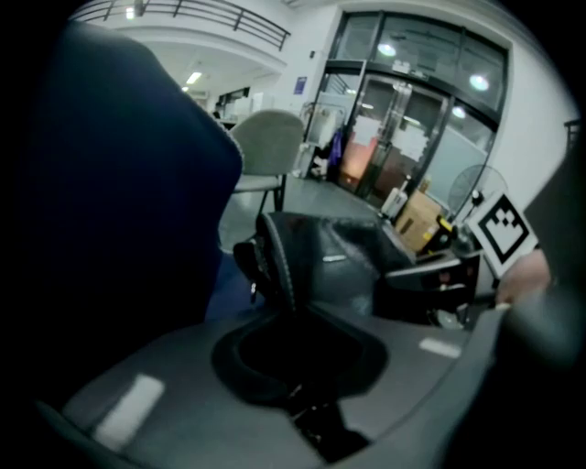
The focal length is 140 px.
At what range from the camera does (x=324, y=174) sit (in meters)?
2.594

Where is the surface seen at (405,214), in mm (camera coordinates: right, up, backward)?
(1538, 289, -1615)

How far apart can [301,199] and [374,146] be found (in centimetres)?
184.4

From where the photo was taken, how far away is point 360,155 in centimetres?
230.0

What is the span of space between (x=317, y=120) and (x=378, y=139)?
4.414 ft

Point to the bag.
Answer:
(339,260)

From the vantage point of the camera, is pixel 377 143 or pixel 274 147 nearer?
pixel 274 147

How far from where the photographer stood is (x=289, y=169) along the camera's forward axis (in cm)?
65.4

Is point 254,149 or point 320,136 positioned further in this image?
point 320,136

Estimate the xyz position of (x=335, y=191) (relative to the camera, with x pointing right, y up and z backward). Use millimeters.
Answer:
(757, 807, -2433)

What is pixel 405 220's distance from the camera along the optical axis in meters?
1.600

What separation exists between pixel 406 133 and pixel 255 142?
2.805 m

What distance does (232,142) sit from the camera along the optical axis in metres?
0.201

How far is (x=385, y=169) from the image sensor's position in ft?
6.942

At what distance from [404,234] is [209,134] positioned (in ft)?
7.265

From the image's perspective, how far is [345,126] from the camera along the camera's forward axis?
221.3 cm

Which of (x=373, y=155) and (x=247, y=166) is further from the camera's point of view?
(x=373, y=155)

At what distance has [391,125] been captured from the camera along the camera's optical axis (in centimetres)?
175.1
